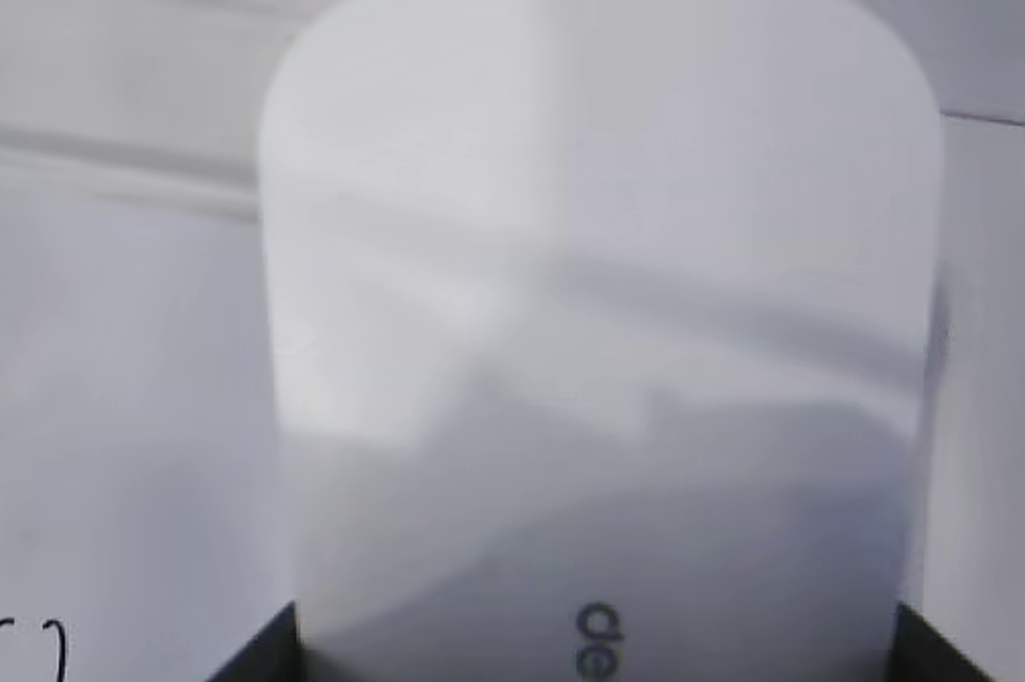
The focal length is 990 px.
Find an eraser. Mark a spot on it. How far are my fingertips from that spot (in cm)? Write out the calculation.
Where the fingertips would meet: pixel (593, 659), depth ~ 12.1 cm
Eraser: pixel (599, 406), depth ~ 9.3 cm
Forward = object depth - fingertip depth = 9.3 - 12.1 = -2.8 cm
Right of the fingertips ~ 0.1 cm
Down from the fingertips ~ -2.9 cm
Total distance = sqrt(forward**2 + right**2 + down**2) = sqrt((-2.8)**2 + 0.1**2 + (-2.9)**2) = 4.0 cm
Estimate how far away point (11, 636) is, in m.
0.38
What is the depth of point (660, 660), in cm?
10.1
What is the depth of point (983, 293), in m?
0.43
